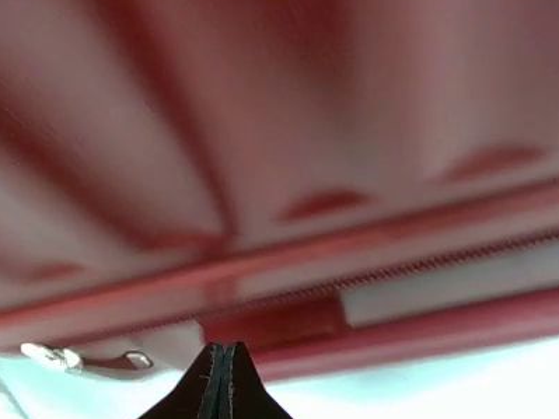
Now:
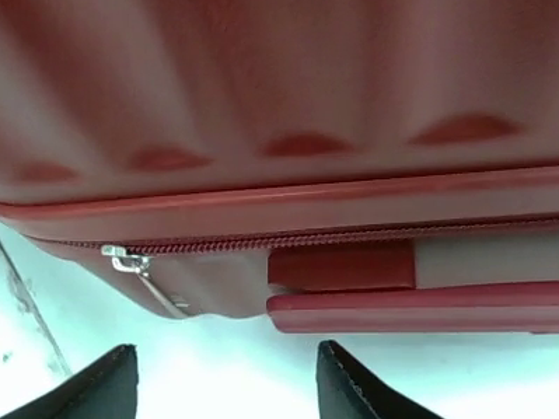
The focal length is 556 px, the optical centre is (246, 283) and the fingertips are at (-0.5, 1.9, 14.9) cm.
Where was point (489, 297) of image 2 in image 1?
[412, 329]
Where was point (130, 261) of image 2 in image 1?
[54, 356]
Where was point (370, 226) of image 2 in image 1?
[280, 291]
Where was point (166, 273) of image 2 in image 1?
[106, 353]
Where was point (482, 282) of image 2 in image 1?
[403, 315]
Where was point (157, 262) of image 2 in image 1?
[91, 347]
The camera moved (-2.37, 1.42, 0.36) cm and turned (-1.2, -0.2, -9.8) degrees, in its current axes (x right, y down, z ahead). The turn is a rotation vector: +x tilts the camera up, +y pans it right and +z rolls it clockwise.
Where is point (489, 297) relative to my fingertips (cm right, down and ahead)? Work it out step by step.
Same point in image 1: (412, 329)
Lens distortion: small
With the camera's turn undone = (412, 329) rotated by (1.2, 0.2, 9.8) degrees = (405, 345)
Shift in x = 405 - 489 = -84 px
Pixels from centre = 405 - 246 = 159 px
Depth = (focal length * move right - pixels from centre * move ahead) / shift = (556 * (-2.37) - 159 * 0.36) / (-84) = (-1317.72 - 57.24) / (-84) = -1374.96 / (-84) = 16.4 cm
Right of the camera = (x - centre x) * depth / focal length = (489 - 246) * 16.4 / 556 = 7.2 cm
Down from the camera = (y - centre y) * depth / focal length = (297 - 283) * 16.4 / 556 = 0.4 cm
Offset = (right, down, depth) - fingertips = (7.2, 0.4, 16.4) - (-0.5, 1.9, 14.9) = (7.7, -1.5, 1.5) cm
Between the fingers? no
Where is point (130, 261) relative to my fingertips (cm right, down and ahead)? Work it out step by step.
Same point in image 1: (54, 356)
Lens distortion: small
With the camera's turn undone = (54, 356) rotated by (1.2, 0.2, 9.8) degrees = (48, 311)
Shift in x = 48 - 130 = -82 px
Pixels from centre = 48 - 246 = -198 px
Depth = (focal length * move right - pixels from centre * move ahead) / shift = (556 * (-2.37) - (-198) * 0.36) / (-82) = (-1317.72 - (-71.28)) / (-82) = -1246.44 / (-82) = 15.2 cm
Right of the camera = (x - centre x) * depth / focal length = (130 - 246) * 15.2 / 556 = -3.2 cm
Down from the camera = (y - centre y) * depth / focal length = (261 - 283) * 15.2 / 556 = -0.6 cm
Offset = (right, down, depth) - fingertips = (-3.2, -0.6, 15.2) - (-0.5, 1.9, 14.9) = (-2.7, -2.5, 0.3) cm
Between the fingers? no
